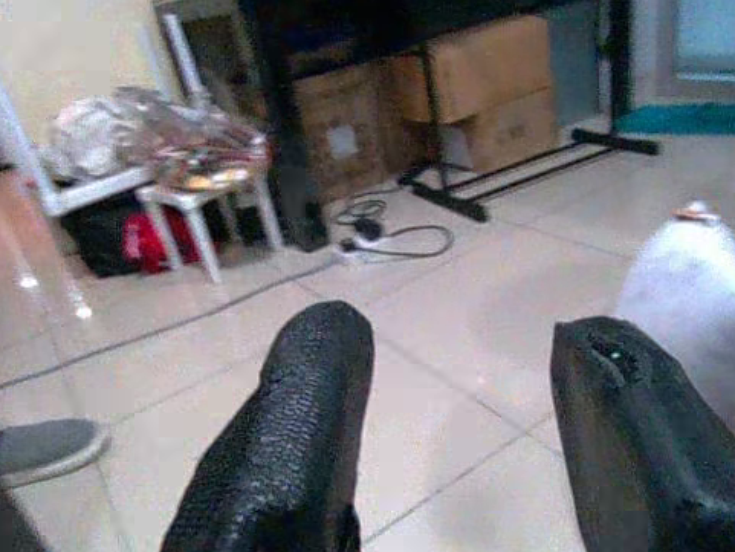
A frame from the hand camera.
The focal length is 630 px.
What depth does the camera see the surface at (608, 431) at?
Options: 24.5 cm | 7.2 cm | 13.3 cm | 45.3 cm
7.2 cm
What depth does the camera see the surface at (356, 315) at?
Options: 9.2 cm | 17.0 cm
9.2 cm
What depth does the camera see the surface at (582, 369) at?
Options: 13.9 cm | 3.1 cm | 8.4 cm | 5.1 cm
8.4 cm
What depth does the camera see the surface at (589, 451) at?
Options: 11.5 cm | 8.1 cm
8.1 cm
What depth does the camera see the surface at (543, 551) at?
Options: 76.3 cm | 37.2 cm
76.3 cm
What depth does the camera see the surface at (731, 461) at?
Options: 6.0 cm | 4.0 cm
6.0 cm
